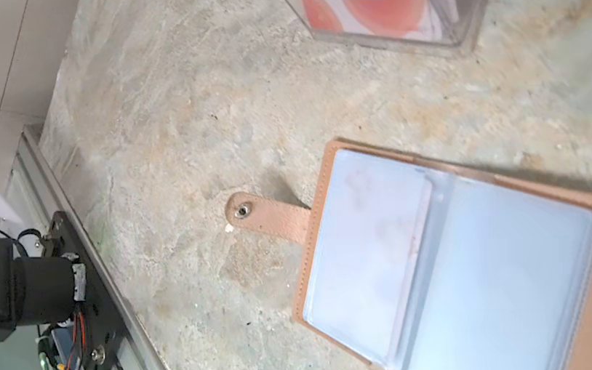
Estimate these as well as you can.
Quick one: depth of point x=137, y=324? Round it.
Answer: 44 centimeters.
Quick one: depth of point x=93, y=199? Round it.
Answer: 53 centimeters.
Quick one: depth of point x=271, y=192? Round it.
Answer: 34 centimeters.
